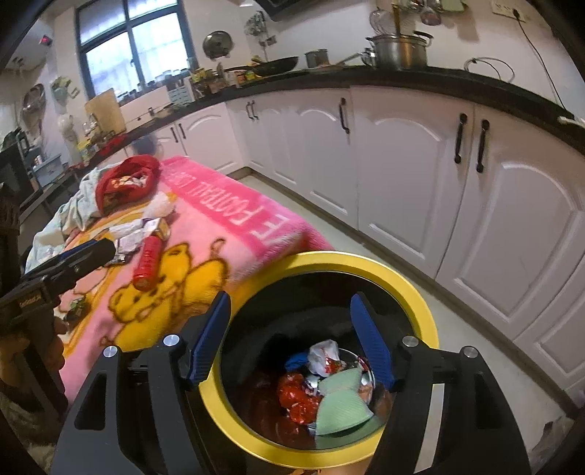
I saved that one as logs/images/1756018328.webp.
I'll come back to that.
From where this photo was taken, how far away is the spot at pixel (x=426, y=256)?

approximately 65.7 centimetres

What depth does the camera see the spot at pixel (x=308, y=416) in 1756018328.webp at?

approximately 31.5 centimetres

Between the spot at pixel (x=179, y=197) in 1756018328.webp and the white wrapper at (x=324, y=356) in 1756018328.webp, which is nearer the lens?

the white wrapper at (x=324, y=356) in 1756018328.webp

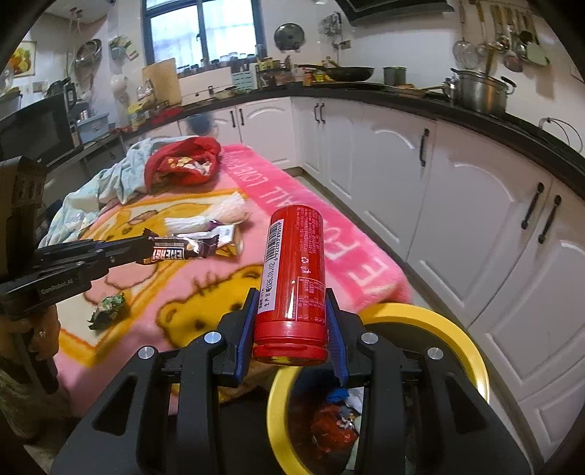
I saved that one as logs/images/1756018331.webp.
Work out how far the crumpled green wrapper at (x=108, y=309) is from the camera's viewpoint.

approximately 21.4 centimetres

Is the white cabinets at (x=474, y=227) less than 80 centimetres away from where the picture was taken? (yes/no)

yes

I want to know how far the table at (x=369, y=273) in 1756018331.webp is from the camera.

approximately 26.5 centimetres

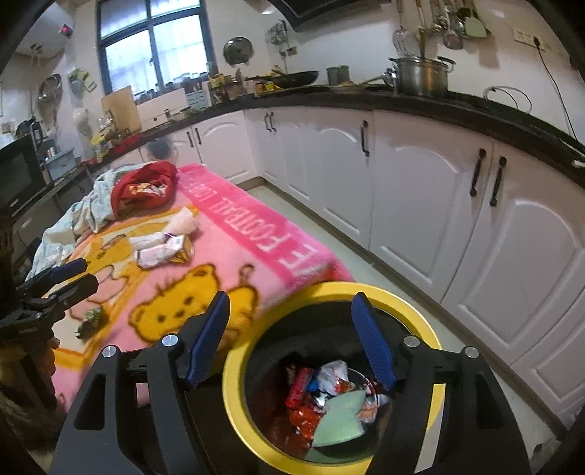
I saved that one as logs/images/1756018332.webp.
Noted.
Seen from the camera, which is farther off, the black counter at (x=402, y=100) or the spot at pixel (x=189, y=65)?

the spot at pixel (x=189, y=65)

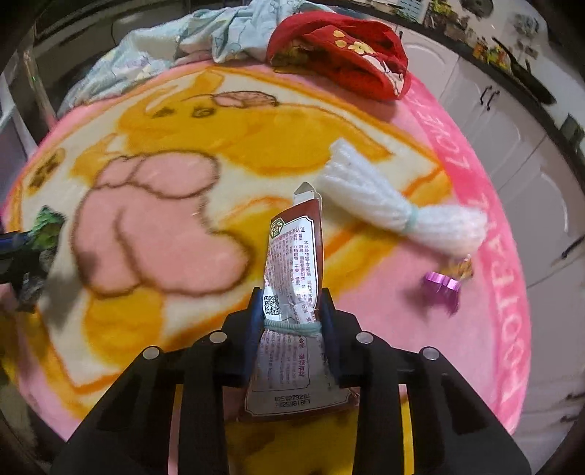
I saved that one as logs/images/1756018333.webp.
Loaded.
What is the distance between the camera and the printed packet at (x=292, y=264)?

approximately 10.9 centimetres

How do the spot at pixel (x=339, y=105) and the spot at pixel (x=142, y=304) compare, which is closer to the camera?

the spot at pixel (x=142, y=304)

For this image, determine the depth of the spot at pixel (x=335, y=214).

approximately 15.9 centimetres

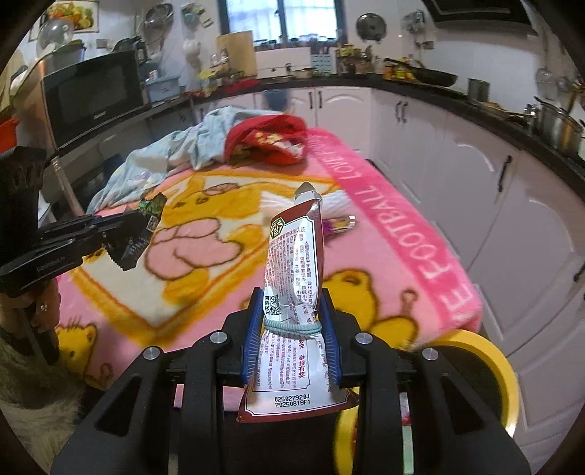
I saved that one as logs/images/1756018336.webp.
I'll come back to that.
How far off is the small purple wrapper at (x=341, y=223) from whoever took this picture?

approximately 33.3 centimetres

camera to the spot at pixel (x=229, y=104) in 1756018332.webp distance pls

approximately 162.7 centimetres

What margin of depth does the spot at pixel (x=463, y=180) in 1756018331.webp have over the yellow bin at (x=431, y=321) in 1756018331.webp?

approximately 23.5 centimetres

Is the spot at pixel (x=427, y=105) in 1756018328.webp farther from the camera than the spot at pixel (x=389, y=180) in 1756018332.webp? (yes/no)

no

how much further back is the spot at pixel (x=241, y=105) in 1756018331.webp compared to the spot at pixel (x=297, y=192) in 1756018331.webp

approximately 89.4 centimetres

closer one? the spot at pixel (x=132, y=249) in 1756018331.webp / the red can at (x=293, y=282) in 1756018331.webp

the red can at (x=293, y=282) in 1756018331.webp

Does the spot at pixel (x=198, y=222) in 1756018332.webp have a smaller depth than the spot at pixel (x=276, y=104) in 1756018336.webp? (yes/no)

yes

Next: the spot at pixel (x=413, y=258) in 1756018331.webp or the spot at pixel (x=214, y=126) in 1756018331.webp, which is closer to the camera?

the spot at pixel (x=413, y=258) in 1756018331.webp

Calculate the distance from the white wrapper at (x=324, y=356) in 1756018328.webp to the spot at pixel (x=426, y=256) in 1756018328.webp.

approximately 50.3 centimetres

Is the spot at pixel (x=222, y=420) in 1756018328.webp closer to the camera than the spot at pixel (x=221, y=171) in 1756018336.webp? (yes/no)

yes

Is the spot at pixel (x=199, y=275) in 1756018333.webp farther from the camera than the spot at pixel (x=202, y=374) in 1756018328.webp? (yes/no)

yes

